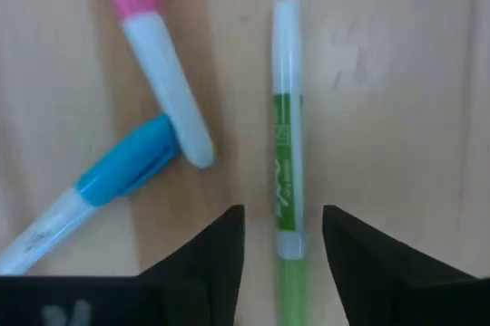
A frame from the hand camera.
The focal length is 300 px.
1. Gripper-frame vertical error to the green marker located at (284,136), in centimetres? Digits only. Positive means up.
2.8
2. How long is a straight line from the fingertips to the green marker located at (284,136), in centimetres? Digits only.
2.9
